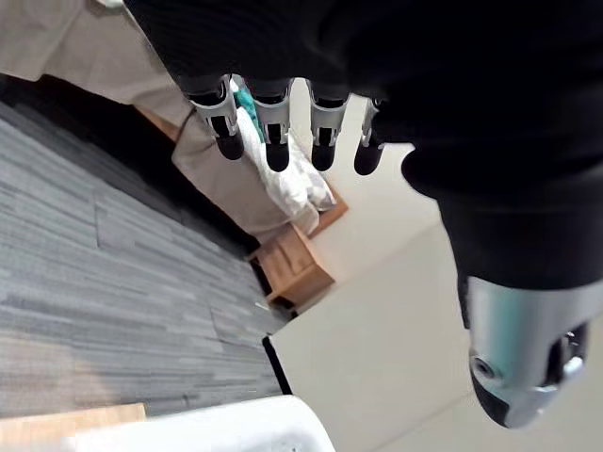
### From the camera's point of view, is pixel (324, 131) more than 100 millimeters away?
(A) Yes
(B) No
A

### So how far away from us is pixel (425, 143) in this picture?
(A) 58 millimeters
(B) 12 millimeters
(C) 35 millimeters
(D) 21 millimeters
A

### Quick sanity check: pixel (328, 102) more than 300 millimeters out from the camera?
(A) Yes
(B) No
B

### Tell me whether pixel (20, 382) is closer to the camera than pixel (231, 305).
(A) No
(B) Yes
B

